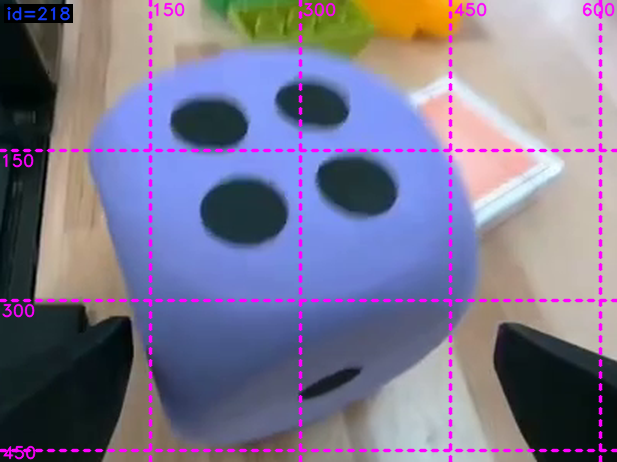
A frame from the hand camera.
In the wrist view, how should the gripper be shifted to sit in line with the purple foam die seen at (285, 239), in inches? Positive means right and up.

[0, 1]

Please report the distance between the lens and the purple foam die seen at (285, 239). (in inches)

3

